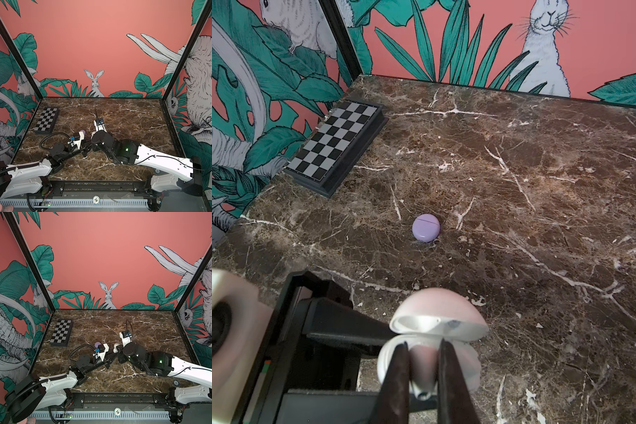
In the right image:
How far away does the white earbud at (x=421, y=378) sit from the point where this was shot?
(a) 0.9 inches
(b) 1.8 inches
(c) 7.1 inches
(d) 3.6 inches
(d) 3.6 inches
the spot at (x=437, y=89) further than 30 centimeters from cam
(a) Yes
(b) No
(a) Yes
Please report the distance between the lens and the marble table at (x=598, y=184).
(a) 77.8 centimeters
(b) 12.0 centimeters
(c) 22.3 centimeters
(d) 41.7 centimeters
(d) 41.7 centimeters
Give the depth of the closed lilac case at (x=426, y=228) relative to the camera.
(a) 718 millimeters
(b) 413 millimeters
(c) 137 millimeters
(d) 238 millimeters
(b) 413 millimeters
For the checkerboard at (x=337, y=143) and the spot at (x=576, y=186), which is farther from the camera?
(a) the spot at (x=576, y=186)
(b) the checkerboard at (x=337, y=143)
(b) the checkerboard at (x=337, y=143)
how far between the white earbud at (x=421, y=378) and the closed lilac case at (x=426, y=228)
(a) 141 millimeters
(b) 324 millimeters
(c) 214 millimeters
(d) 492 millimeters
(b) 324 millimeters
